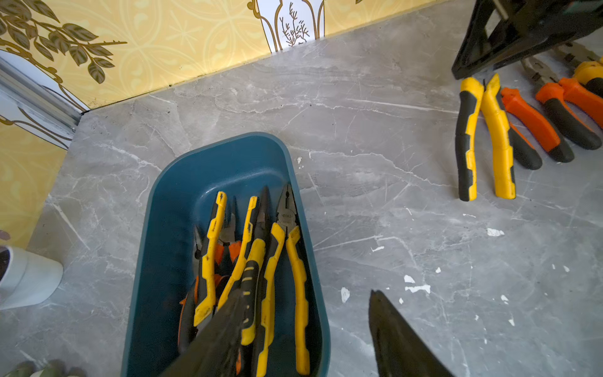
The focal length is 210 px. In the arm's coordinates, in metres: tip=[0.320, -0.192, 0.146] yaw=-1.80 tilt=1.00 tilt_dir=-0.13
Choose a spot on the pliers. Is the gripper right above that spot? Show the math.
Pliers: pixel (285, 233)
Where the gripper would land: (318, 305)
Gap right in the image ≈ -0.037 m
Gap up in the image ≈ 0.066 m
Image right, in the arm's axes = (cos(yaw), sin(yaw)) = (cos(-1.80), sin(-1.80)) = (-0.227, -0.974)
Image up, in the arm's axes = (-sin(yaw), cos(yaw)) = (0.974, -0.227)
Move = gap right × image right + gap up × image up = -0.037 × (-0.227, -0.974) + 0.066 × (0.974, -0.227) = (0.073, 0.021) m
Goal = tip + move = (0.320, -0.192) + (0.073, 0.021) = (0.393, -0.171) m
Distance to move = √(0.073² + 0.021²) = 0.076 m
Lined up (within 0.02 m)? 0.076 ≥ 0.02, so no
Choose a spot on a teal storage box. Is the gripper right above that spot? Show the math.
Teal storage box: pixel (246, 161)
Where the gripper would land: (318, 305)
Gap right in the image ≈ -0.096 m
Gap up in the image ≈ 0.161 m
Image right, in the arm's axes = (cos(yaw), sin(yaw)) = (cos(-1.80), sin(-1.80)) = (-0.227, -0.974)
Image up, in the arm's axes = (-sin(yaw), cos(yaw)) = (0.974, -0.227)
Move = gap right × image right + gap up × image up = -0.096 × (-0.227, -0.974) + 0.161 × (0.974, -0.227) = (0.179, 0.057) m
Goal = tip + move = (0.320, -0.192) + (0.179, 0.057) = (0.499, -0.135) m
Distance to move = √(0.179² + 0.057²) = 0.188 m
Lined up (within 0.02 m)? 0.188 ≥ 0.02, so no
